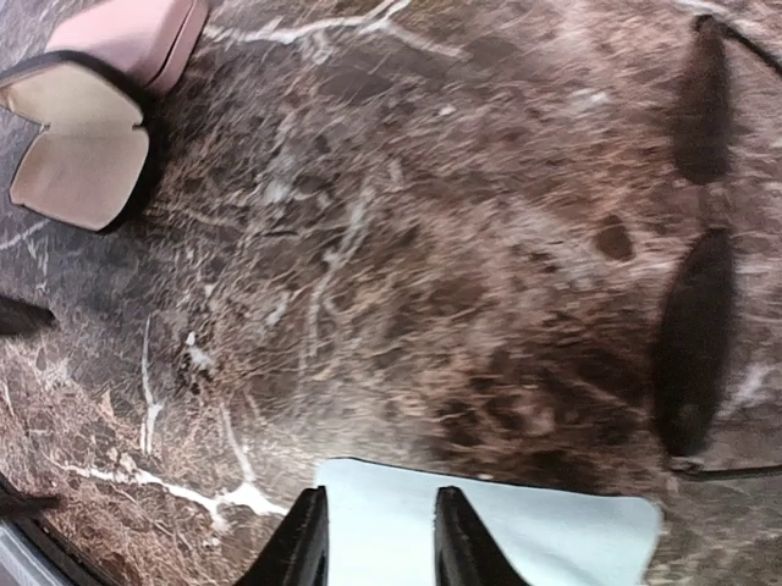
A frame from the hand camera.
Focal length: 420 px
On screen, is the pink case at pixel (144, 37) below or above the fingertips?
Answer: above
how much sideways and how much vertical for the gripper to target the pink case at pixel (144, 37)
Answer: left: 12.5 centimetres and up: 13.7 centimetres
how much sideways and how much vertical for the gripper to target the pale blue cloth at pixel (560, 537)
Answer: right: 6.5 centimetres and down: 4.7 centimetres
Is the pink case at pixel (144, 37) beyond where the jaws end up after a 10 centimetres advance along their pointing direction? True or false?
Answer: true
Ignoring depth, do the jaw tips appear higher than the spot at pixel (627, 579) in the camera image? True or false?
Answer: true
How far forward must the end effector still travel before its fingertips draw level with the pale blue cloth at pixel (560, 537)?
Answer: about 1.3 centimetres
